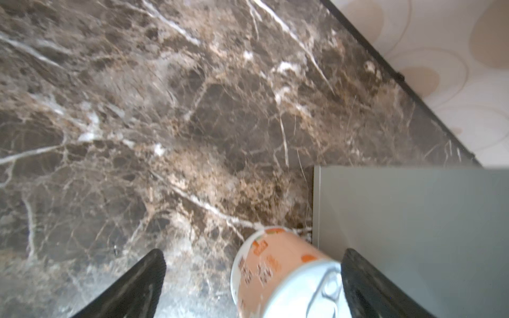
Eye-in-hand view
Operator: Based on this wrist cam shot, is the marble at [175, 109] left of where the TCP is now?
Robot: yep
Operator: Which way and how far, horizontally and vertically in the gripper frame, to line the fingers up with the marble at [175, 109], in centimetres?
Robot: It's 5.7 cm left and 5.8 cm up.
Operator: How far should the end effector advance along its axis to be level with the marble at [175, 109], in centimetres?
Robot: 7.8 cm in the pointing direction.
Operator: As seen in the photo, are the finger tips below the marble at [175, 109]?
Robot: Yep.
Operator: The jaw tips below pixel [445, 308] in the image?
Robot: Nope.
